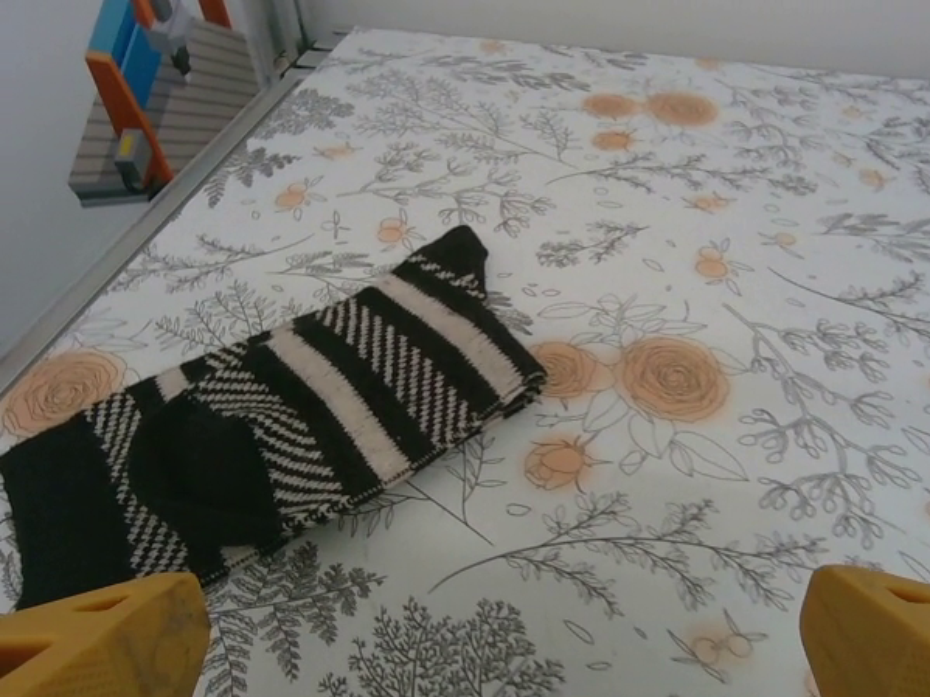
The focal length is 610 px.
Input: What's the camera's distance to the striped sock at pixel (295, 419)? A rough figure will do. Reply in plain English.
Output: Its depth is about 20 centimeters.
Input: Would you say the striped sock at pixel (295, 419) is left or right of the gripper? Reply in plain English.
Output: For the striped sock at pixel (295, 419), it's left.
